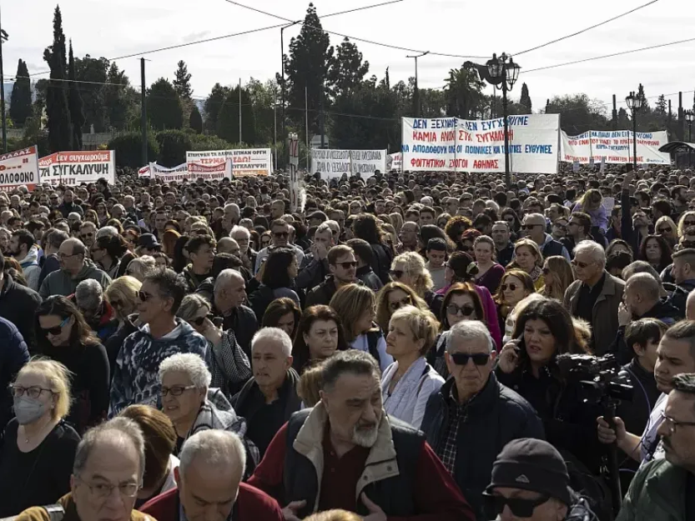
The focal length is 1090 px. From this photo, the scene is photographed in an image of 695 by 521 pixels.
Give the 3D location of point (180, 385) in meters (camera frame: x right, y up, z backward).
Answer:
(-0.78, -0.58, -5.10)

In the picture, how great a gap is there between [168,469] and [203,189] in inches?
759

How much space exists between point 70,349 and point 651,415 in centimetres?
358

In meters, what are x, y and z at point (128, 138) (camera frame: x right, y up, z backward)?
(-13.45, 7.49, -67.16)

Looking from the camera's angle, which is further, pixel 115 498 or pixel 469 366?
pixel 469 366

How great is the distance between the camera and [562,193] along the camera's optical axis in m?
22.5

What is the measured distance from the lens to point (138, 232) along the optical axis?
44.1 ft

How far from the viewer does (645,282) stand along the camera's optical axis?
22.2 feet

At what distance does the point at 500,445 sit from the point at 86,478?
6.07 feet

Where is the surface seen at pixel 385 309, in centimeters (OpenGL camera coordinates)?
(26, -34, -745)

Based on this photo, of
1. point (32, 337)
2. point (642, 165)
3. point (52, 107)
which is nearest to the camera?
point (32, 337)

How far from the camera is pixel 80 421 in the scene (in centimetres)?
667

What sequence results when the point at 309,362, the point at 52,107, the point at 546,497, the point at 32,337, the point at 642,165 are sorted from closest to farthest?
the point at 546,497 < the point at 309,362 < the point at 32,337 < the point at 642,165 < the point at 52,107

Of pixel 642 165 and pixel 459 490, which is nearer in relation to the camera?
pixel 459 490

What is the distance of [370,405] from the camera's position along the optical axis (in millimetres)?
4294

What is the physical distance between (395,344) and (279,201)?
9.39 meters

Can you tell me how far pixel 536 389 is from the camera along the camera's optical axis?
18.0 feet

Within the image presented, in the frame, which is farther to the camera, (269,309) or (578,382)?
(269,309)

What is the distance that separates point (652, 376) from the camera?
227 inches

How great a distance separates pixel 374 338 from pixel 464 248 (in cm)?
443

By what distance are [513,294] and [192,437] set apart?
183 inches

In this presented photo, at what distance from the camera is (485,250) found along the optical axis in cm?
950

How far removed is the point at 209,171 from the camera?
31912mm
